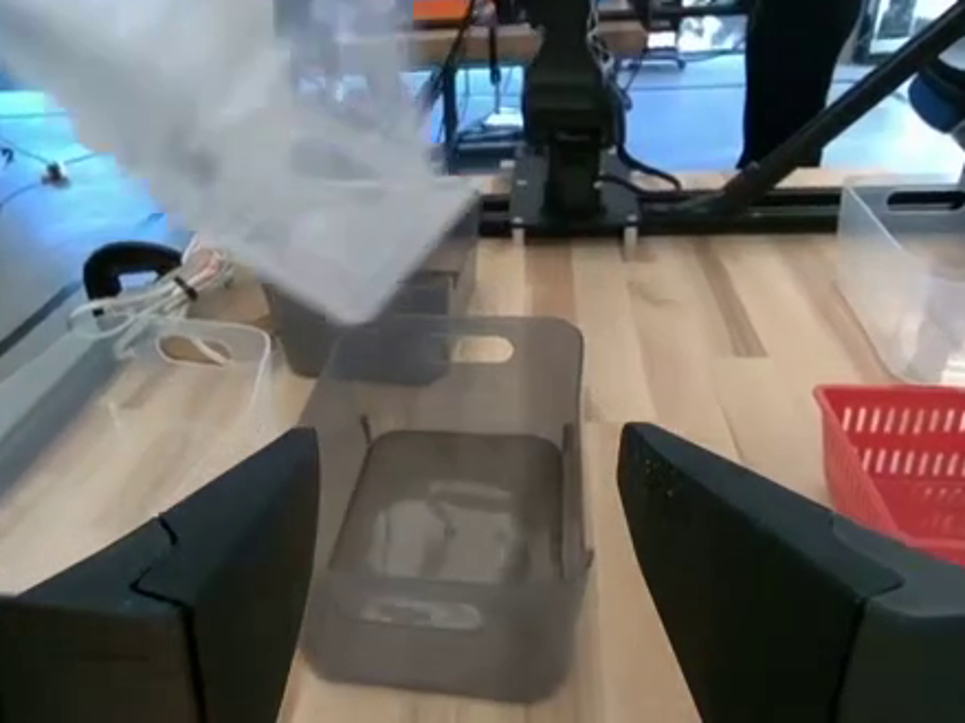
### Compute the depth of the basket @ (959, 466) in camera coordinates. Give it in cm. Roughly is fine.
That's 38 cm.

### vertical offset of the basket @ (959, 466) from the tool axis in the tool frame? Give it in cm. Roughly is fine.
That's 14 cm down, gripper frame.

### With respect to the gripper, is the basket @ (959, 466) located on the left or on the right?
Easy: right.

